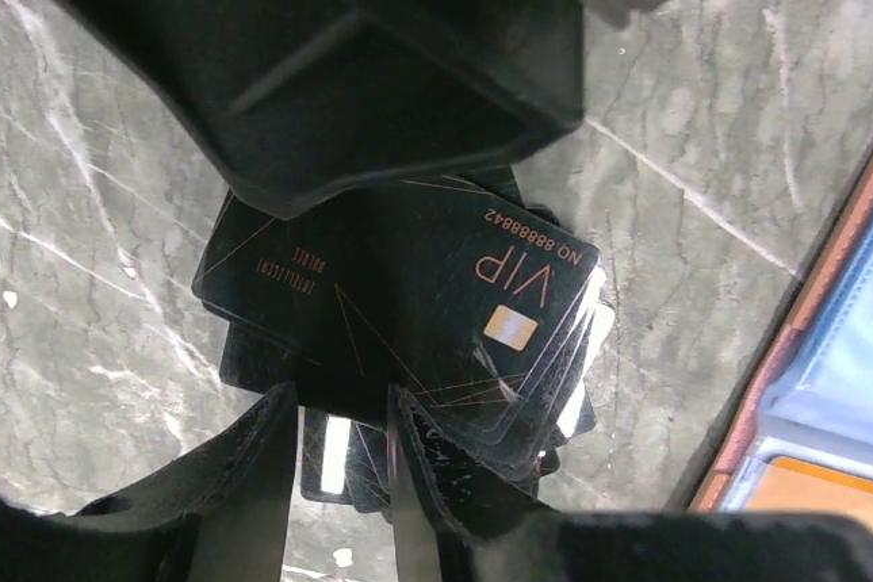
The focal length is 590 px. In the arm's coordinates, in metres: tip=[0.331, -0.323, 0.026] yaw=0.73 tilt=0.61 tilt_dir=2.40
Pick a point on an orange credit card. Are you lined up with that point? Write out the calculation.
Orange credit card: at (803, 486)
Where the gripper would land if lowered straight down: (342, 393)
Gap right in the image ≈ 0.125 m
Gap up in the image ≈ -0.024 m
Image right, in the arm's axes = (cos(yaw), sin(yaw)) = (cos(0.73), sin(0.73)) = (0.745, 0.667)
Image up, in the arm's axes = (-sin(yaw), cos(yaw)) = (-0.667, 0.745)
Move = gap right × image right + gap up × image up = 0.125 × (0.745, 0.667) + (-0.024) × (-0.667, 0.745) = (0.109, 0.065) m
Goal = tip + move = (0.331, -0.323) + (0.109, 0.065) = (0.440, -0.258) m
Length of the move = √(0.109² + 0.065²) = 0.127 m
Lined up (within 0.02 m)? 0.127 ≥ 0.02, so no
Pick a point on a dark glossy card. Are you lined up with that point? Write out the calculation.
Dark glossy card: at (356, 283)
Where the gripper would land if lowered straight down: (342, 393)
Gap right in the image ≈ 0.003 m
Gap up in the image ≈ 0.029 m
Image right, in the arm's axes = (cos(yaw), sin(yaw)) = (cos(0.73), sin(0.73)) = (0.745, 0.667)
Image up, in the arm's axes = (-sin(yaw), cos(yaw)) = (-0.667, 0.745)
Move = gap right × image right + gap up × image up = 0.003 × (0.745, 0.667) + 0.029 × (-0.667, 0.745) = (-0.017, 0.024) m
Goal = tip + move = (0.331, -0.323) + (-0.017, 0.024) = (0.314, -0.299) m
Length of the move = √((-0.017)² + 0.024²) = 0.029 m
Lined up (within 0.02 m)? 0.029 ≥ 0.02, so no
